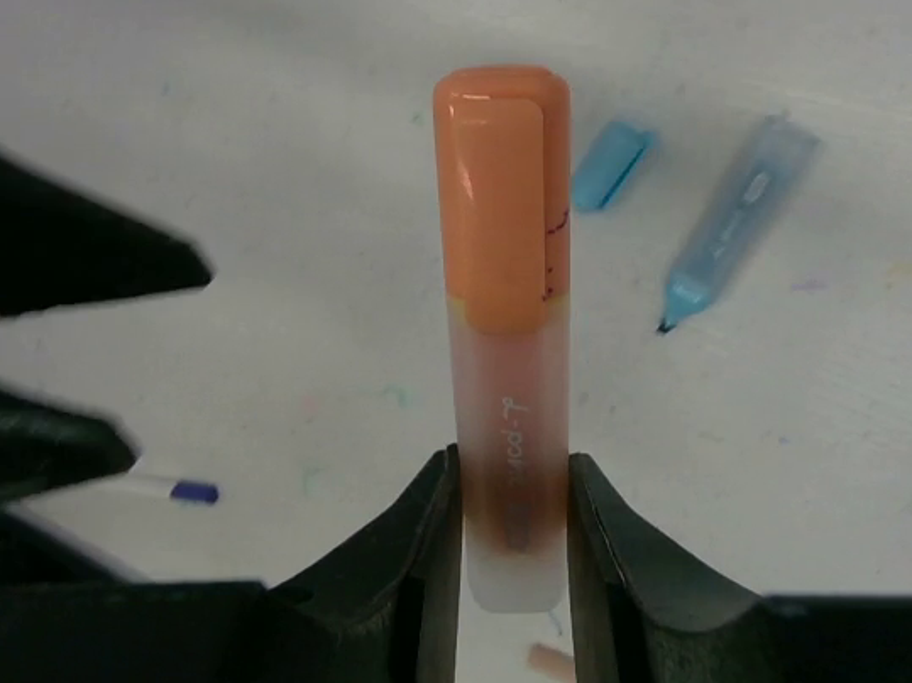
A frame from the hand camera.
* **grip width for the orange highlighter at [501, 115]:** 2.2cm
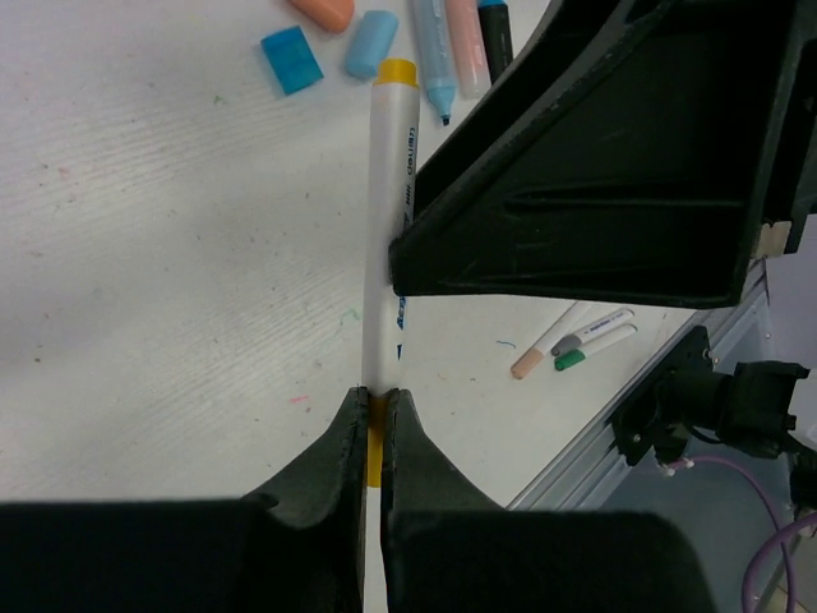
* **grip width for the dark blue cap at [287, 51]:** 2.4cm
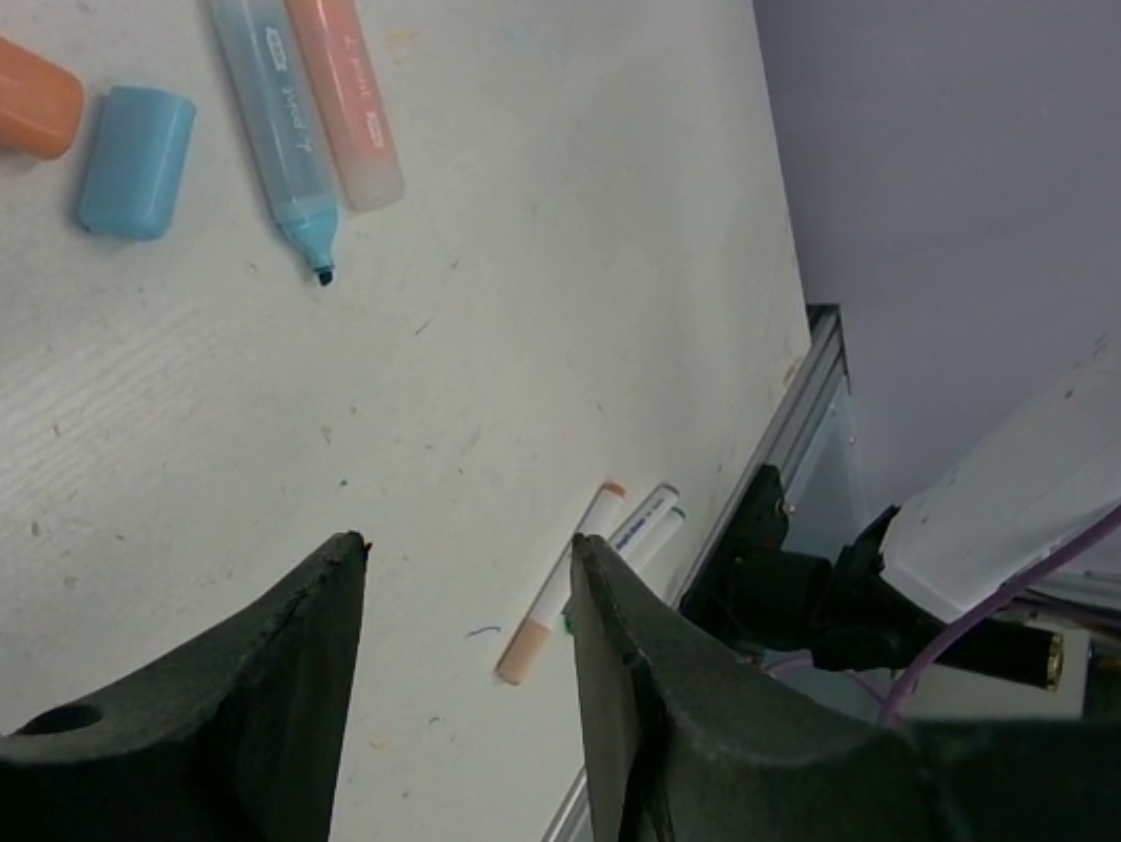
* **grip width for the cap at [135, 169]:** 2.3cm
